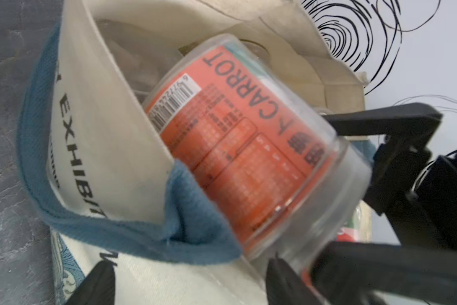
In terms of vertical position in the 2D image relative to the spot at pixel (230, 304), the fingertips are further up.
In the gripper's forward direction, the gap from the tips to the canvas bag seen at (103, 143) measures 3.3 centimeters.
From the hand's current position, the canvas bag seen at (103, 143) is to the left.
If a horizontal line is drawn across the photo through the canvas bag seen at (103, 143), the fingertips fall below it.
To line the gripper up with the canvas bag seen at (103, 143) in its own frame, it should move 3.4 centimeters to the left and 2.6 centimeters up.
